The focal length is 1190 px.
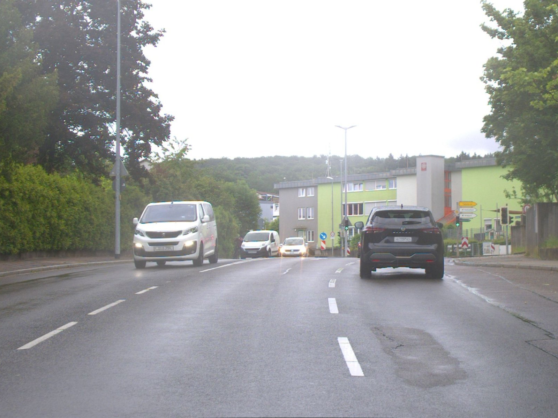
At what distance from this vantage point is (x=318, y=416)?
27.3ft

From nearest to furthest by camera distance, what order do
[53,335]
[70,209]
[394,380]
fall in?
[394,380]
[53,335]
[70,209]

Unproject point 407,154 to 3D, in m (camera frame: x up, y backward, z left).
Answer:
(1.15, -25.14, -2.71)

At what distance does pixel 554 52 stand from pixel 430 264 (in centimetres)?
1652

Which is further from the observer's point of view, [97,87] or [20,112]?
[97,87]

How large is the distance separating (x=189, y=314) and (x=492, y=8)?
3053 centimetres

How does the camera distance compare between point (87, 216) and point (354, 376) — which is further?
point (87, 216)

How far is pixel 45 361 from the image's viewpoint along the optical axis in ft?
36.1

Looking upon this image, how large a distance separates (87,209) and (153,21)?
39.3 ft

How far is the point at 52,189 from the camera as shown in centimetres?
4176

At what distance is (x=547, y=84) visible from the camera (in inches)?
1508

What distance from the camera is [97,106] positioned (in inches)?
1944

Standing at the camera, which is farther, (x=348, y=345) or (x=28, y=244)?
(x=28, y=244)

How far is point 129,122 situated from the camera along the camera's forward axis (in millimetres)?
52931

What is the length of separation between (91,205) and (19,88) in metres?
18.8

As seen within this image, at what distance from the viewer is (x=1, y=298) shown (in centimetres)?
2023

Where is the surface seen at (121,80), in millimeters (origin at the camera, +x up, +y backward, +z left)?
(5489, -51385, 6754)

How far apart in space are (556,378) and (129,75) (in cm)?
3797

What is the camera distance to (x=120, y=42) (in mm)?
50765

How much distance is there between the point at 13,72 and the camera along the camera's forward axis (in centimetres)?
2975

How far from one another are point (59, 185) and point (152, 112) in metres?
10.7

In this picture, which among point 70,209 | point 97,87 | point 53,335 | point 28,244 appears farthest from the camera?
point 97,87

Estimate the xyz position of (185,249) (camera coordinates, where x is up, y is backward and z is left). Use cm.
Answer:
(-112, -3314, 259)
